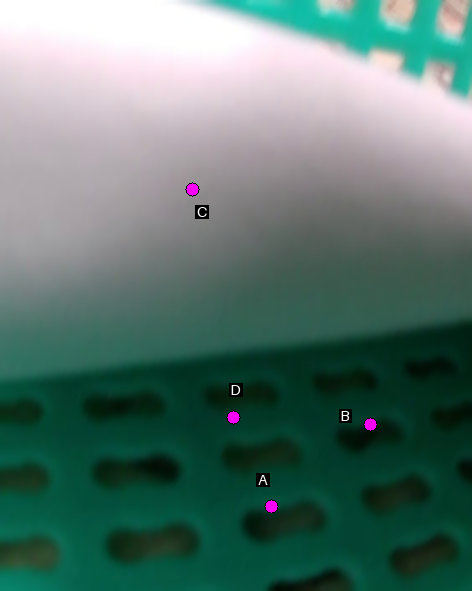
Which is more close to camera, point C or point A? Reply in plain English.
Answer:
Point C is nearer the lens.
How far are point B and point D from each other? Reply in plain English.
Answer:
Just about 1.9 centimetres.
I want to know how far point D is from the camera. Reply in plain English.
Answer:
It's about 6.9 centimetres away.
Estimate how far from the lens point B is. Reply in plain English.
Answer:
Roughly 7.3 centimetres.
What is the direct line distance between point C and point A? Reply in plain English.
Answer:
Just about 4.2 centimetres.
